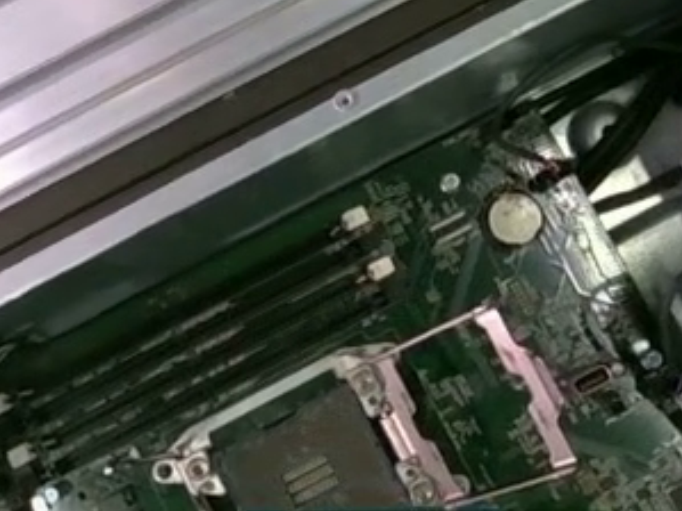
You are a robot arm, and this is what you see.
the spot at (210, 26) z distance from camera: 375 mm
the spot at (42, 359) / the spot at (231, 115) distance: 181 mm
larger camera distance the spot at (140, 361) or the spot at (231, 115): the spot at (140, 361)
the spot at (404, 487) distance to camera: 334 mm
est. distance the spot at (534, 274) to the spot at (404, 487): 94 mm
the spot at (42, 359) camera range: 337 mm
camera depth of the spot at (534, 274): 345 mm
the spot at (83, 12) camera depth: 375 mm
